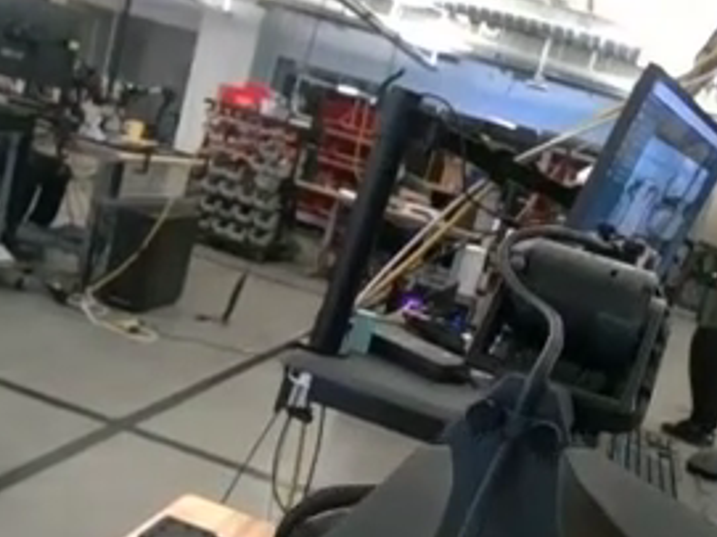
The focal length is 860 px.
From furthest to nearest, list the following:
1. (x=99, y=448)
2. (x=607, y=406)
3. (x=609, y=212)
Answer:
(x=99, y=448)
(x=609, y=212)
(x=607, y=406)

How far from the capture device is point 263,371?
436.7 centimetres

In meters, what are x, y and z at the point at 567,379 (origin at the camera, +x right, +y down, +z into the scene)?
(0.091, 0.048, 0.365)

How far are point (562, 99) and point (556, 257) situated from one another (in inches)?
207.23

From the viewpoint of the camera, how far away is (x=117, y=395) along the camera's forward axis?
3639 millimetres

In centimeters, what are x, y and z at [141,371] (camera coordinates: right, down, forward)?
(-97.7, 47.5, 396.8)

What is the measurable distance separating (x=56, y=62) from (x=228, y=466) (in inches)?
107.31

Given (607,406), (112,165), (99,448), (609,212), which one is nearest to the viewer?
(607,406)

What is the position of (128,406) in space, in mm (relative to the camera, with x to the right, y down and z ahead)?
(-935, 569, 3568)

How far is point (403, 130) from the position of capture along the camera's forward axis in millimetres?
1275

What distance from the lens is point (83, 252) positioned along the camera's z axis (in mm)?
4922

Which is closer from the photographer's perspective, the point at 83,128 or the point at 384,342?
the point at 384,342

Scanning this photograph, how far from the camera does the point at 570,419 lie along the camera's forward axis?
320 mm

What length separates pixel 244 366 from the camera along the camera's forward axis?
4.40 meters

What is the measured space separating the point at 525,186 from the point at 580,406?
103.3cm

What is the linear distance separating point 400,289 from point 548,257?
1.08 meters

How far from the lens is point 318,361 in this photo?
4.113 ft

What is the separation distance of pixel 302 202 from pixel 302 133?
1.565ft

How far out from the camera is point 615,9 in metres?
5.12

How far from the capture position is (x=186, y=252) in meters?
5.26

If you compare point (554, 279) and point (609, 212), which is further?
point (609, 212)

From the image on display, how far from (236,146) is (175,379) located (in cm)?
221.7

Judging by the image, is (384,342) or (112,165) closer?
(384,342)
